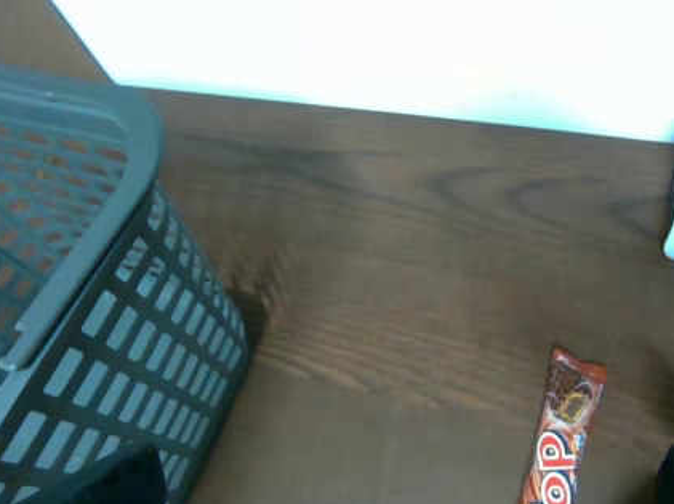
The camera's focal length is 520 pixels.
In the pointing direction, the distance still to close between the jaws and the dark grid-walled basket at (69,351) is 162 mm.
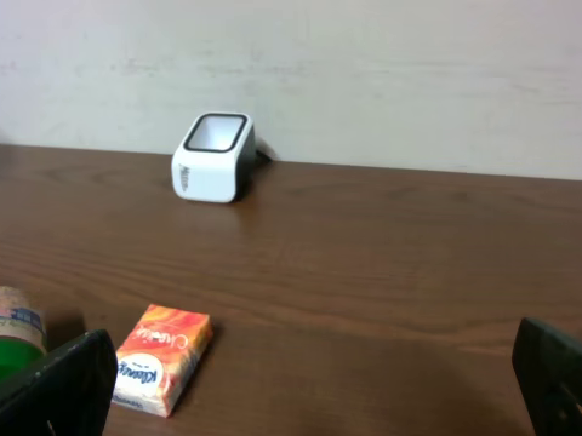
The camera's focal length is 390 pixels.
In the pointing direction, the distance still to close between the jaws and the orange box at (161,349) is 137 mm.
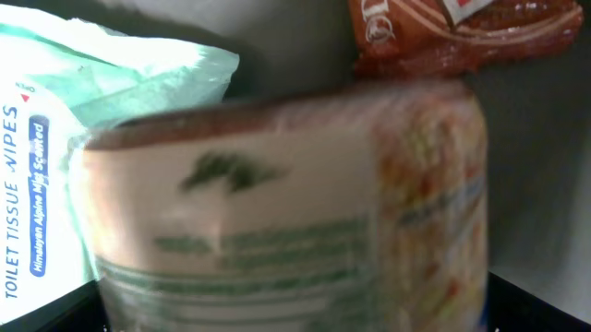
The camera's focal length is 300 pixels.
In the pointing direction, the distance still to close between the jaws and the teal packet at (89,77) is 6 mm.
